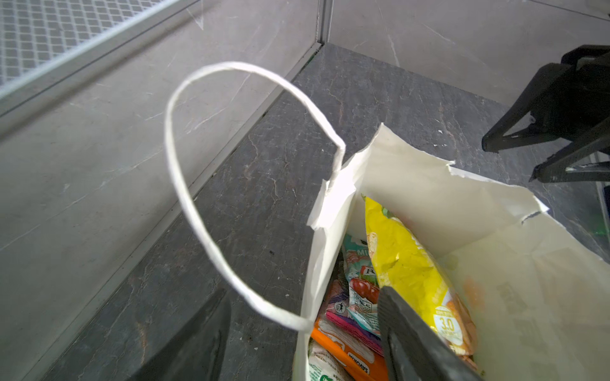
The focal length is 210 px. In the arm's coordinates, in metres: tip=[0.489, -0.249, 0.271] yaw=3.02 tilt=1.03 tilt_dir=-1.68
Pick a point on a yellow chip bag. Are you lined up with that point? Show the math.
Yellow chip bag: at (405, 269)
Where the gripper would land if it went straight down: (304, 310)
Offset right in the image ≈ 0.097 m
Offset up in the image ≈ 0.035 m
Image right, in the arm's axes = (cos(yaw), sin(yaw)) = (cos(3.02), sin(3.02)) = (-0.993, 0.121)
Image up, in the arm's axes = (-sin(yaw), cos(yaw)) = (-0.121, -0.993)
Move = offset right * image right + offset up * image up = 0.097 * (-0.993, 0.121) + 0.035 * (-0.121, -0.993) = (-0.101, -0.023) m
Target = tip + move = (0.489, -0.249) + (-0.101, -0.023) = (0.388, -0.272) m
Distance to move = sqrt((-0.101)^2 + (-0.023)^2) = 0.104 m
Lined up (within 0.02 m)? 0.104 >= 0.02, so no
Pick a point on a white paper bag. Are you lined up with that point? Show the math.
White paper bag: at (543, 326)
Where the gripper would land if it went straight down: (304, 310)
Offset right in the image ≈ 0.205 m
Offset up in the image ≈ -0.009 m
Image right, in the arm's axes = (cos(yaw), sin(yaw)) = (cos(3.02), sin(3.02)) = (-0.993, 0.121)
Image up, in the arm's axes = (-sin(yaw), cos(yaw)) = (-0.121, -0.993)
Move = offset right * image right + offset up * image up = 0.205 * (-0.993, 0.121) + (-0.009) * (-0.121, -0.993) = (-0.202, 0.034) m
Target = tip + move = (0.489, -0.249) + (-0.202, 0.034) = (0.287, -0.215) m
Distance to move = sqrt((-0.202)^2 + 0.034^2) = 0.205 m
Lined up (within 0.02 m)? 0.205 >= 0.02, so no
